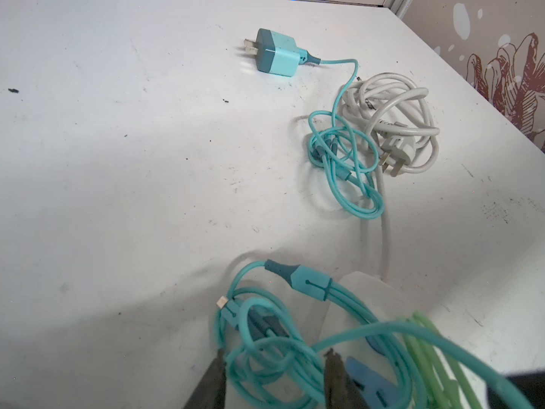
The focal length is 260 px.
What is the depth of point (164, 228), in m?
0.175
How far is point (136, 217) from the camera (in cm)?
17.3
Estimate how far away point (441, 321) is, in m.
0.203
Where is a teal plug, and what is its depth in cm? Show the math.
Pixel: (276, 51)
Opposite edges: (275, 73), (287, 35)
Apparent size = sqrt((287 - 275)^2 + (73 - 35)^2) = 40 px
Real size: about 4.4 cm
Distance from the camera = focal length * real size / apparent size = 260 * 4.4 / 40 = 28.6 cm
